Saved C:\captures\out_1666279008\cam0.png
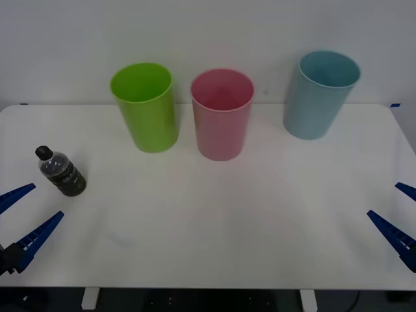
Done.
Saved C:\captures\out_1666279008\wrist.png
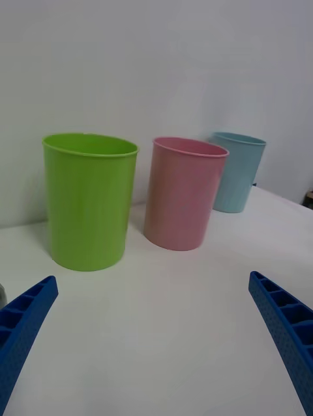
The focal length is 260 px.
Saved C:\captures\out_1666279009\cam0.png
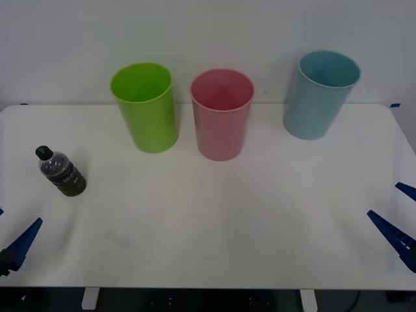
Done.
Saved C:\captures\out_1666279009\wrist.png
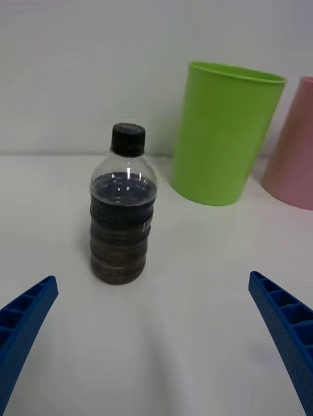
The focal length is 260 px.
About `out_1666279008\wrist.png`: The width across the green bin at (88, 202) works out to 14.2 centimetres.
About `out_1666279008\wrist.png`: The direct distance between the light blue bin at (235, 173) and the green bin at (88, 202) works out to 49.1 centimetres.
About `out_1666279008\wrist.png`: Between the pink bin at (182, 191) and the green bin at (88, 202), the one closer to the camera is the green bin.
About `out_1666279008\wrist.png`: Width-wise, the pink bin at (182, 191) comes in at 14.2 centimetres.
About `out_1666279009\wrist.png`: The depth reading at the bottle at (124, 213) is 24.4 centimetres.
